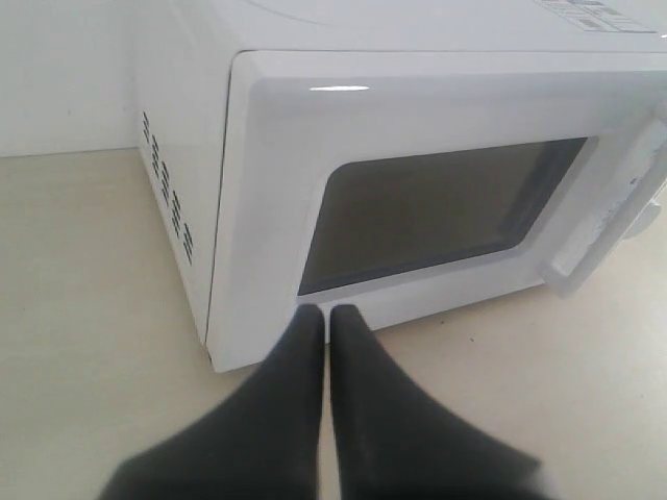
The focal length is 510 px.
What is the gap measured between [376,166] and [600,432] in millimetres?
317

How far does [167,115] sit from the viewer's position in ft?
1.31

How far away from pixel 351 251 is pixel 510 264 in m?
0.20

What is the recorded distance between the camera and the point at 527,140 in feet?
1.10

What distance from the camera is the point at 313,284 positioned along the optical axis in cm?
36.3

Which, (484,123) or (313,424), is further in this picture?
(484,123)

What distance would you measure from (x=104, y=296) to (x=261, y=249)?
0.670 ft

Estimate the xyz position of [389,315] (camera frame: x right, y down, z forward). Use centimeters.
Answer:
(4.9, 7.5, 43.7)

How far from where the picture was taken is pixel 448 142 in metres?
0.30

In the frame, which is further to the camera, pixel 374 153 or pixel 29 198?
pixel 29 198

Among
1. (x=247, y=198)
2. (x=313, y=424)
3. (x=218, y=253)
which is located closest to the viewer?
(x=313, y=424)

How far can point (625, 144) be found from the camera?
1.298ft

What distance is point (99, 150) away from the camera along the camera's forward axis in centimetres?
57.4

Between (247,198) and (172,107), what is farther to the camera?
(172,107)

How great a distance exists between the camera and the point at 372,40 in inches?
10.68

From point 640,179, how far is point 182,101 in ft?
1.20

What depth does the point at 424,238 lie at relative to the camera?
39.7cm

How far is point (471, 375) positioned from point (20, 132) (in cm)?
49.6

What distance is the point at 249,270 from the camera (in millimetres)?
314

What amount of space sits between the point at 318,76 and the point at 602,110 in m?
0.22

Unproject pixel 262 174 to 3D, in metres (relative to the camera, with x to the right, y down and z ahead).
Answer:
(-0.036, -0.027, 0.263)

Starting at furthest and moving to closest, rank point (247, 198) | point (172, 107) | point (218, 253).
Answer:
point (172, 107)
point (218, 253)
point (247, 198)

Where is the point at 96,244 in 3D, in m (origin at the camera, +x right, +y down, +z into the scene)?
(-0.217, 0.016, 0.478)
